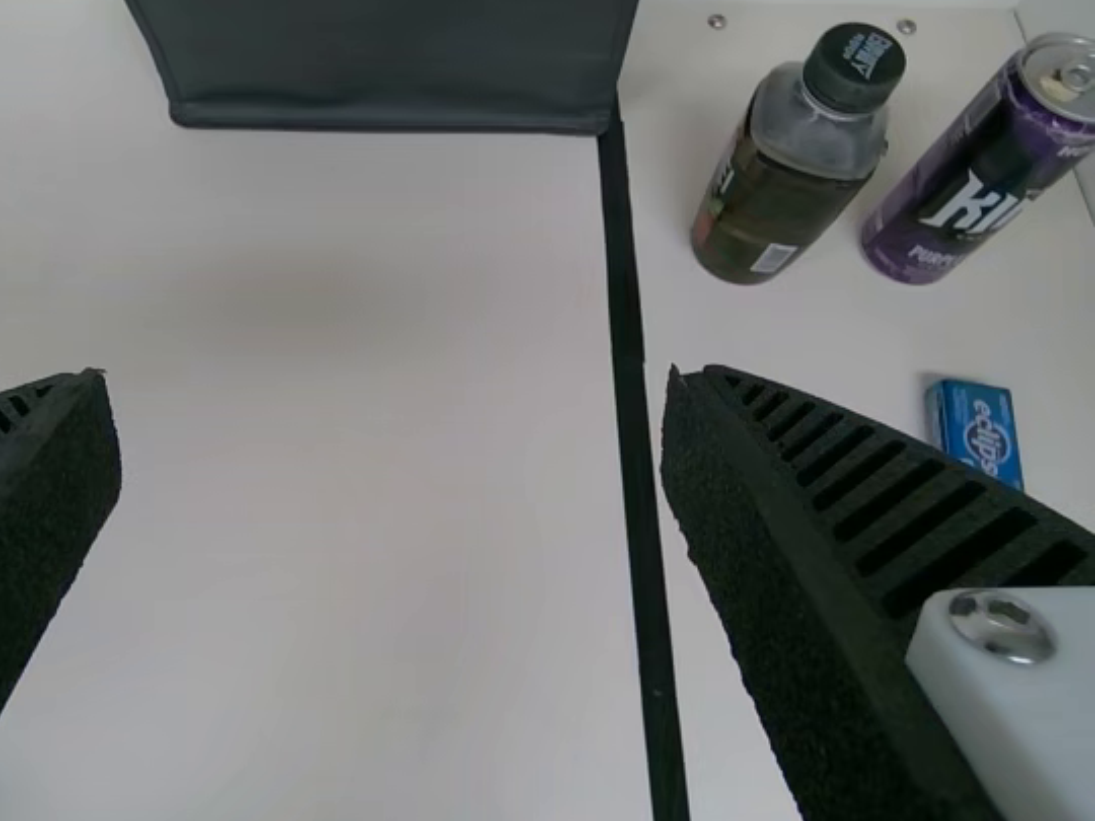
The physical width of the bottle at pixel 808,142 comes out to 0.066 meters.
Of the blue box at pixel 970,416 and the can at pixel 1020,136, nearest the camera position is the can.
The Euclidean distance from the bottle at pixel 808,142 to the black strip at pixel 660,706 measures 0.285 meters.
